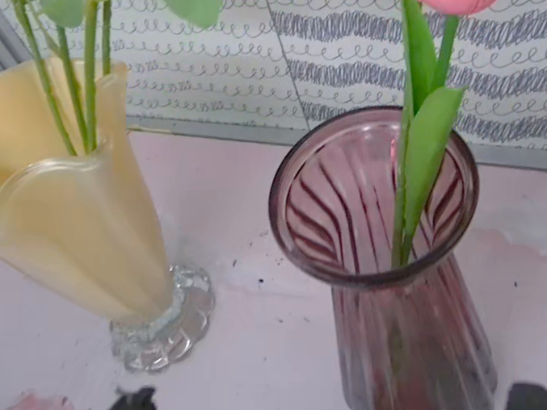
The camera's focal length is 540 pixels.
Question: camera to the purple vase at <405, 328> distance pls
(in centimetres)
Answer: It's 27.9 centimetres away.

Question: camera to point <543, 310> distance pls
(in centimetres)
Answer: It's 40.9 centimetres away.

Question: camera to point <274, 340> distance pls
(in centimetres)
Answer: It's 46.9 centimetres away.

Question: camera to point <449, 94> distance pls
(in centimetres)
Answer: It's 21.5 centimetres away.

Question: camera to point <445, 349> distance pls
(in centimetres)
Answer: It's 30.4 centimetres away.

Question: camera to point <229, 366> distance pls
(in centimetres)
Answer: It's 46.8 centimetres away.

